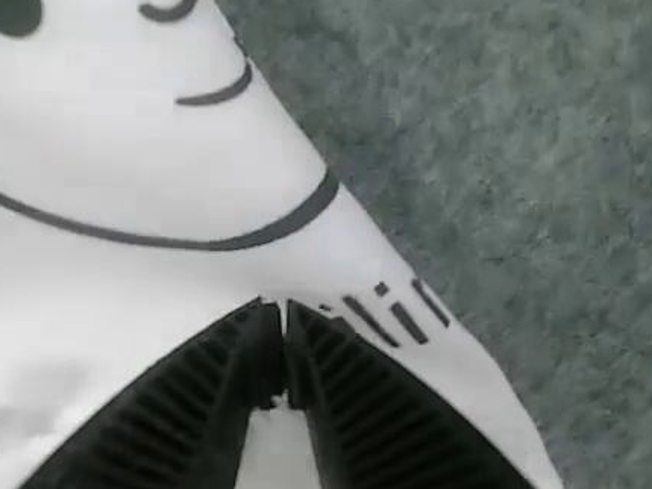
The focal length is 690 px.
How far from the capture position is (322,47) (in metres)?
0.14

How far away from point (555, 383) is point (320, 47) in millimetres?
100

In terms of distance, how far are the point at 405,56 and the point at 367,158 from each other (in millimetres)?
23

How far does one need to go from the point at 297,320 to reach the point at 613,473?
0.353 feet

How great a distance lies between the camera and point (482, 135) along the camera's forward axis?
0.509 feet

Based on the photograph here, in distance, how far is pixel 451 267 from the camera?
0.16 m

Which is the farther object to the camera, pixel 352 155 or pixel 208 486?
pixel 352 155

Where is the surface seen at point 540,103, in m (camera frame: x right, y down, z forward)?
(0.049, -0.032, 0.156)

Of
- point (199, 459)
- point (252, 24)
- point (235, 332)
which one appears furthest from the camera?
point (252, 24)

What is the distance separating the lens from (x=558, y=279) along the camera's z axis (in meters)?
0.17

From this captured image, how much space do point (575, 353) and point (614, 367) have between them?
1.2 cm

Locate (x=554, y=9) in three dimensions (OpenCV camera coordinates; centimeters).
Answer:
(5.0, -5.2, 15.2)

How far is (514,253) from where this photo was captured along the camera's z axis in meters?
0.16

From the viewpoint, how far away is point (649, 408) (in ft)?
0.59

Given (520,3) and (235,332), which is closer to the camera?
(235,332)

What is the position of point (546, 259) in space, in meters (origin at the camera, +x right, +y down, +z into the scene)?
(0.052, 0.004, 0.164)

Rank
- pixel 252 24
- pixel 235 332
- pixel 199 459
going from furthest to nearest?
pixel 252 24
pixel 235 332
pixel 199 459

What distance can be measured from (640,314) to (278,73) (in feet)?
0.35

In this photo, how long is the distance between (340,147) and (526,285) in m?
0.06

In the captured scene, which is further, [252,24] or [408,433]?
[252,24]

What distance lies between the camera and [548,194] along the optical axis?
6.33 inches

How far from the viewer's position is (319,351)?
116mm

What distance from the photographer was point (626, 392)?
6.95 inches
